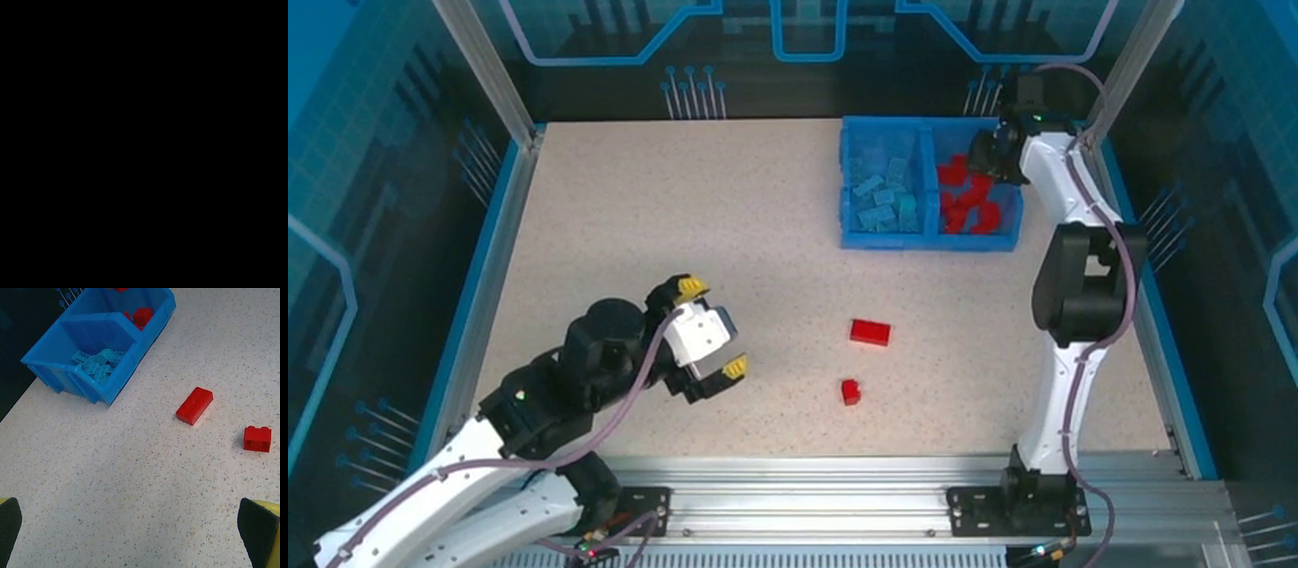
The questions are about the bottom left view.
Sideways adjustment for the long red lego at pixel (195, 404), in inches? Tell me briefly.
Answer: Around 4.3 inches right.
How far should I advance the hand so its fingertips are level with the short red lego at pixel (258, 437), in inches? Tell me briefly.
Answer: 7.6 inches from the fingertips.
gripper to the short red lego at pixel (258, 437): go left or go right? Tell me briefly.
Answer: Right, judging by the image.
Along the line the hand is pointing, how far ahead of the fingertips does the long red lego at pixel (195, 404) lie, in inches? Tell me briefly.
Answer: 11.3 inches more.
